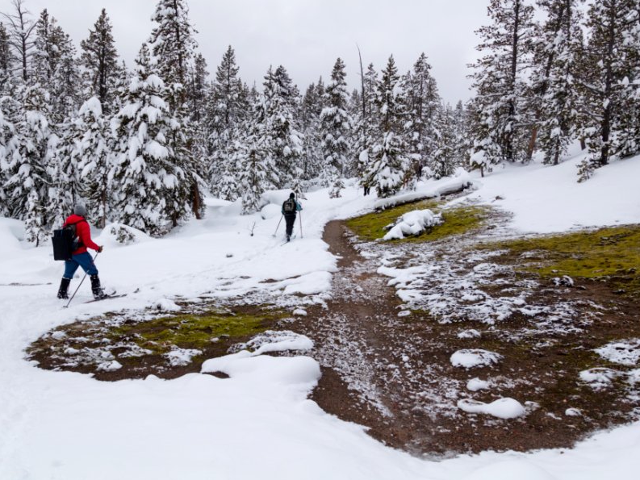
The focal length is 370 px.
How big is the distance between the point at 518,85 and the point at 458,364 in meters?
29.6

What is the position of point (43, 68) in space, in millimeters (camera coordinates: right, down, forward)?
(-24732, -15356, 31174)

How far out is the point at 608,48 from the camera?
2076 cm

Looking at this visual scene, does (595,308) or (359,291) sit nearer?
(595,308)

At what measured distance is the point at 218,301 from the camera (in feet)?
29.3

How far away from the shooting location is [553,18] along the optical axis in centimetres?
2833

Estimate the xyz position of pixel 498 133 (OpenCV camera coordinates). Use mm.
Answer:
(13263, -8006, 28728)

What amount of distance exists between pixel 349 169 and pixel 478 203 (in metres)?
38.6

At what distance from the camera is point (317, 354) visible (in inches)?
241

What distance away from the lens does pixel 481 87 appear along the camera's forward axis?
29.6m

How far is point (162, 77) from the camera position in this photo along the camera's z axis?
73.2ft

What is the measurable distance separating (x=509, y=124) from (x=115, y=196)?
28.3 m

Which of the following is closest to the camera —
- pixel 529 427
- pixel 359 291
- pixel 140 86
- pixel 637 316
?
pixel 529 427

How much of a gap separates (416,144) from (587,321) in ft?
110

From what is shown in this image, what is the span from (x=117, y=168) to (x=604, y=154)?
87.7ft

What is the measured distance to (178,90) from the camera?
21.0 meters

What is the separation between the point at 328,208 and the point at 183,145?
37.2ft

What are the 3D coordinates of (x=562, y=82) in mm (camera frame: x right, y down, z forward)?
(15205, -9933, 24430)

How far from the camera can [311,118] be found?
5998cm

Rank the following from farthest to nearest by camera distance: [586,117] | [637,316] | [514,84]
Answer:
1. [514,84]
2. [586,117]
3. [637,316]

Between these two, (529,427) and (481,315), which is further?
(481,315)

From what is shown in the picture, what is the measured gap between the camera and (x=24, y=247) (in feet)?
67.1

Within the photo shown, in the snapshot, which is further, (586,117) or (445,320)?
(586,117)
